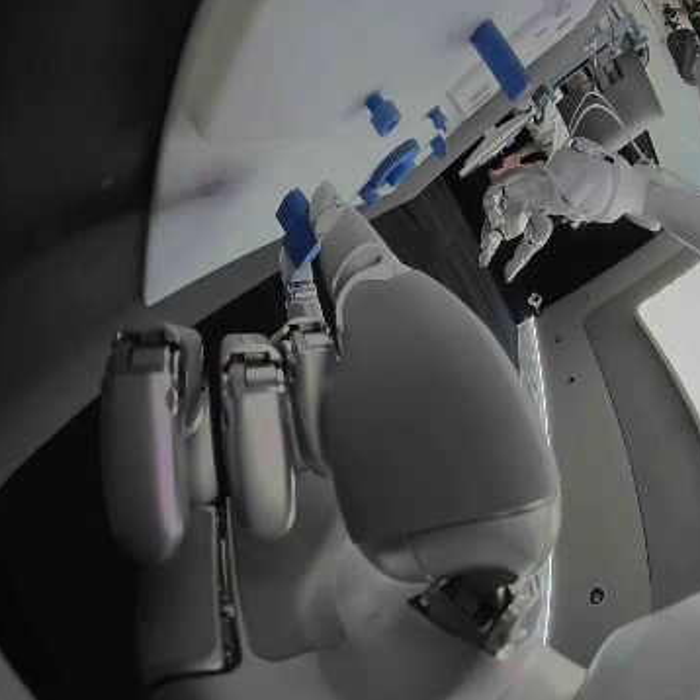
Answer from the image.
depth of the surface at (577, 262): 212.0 cm.
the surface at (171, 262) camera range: 12.4 cm.
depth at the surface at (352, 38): 5.8 cm.
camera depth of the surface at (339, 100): 8.5 cm.
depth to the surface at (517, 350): 236.4 cm.
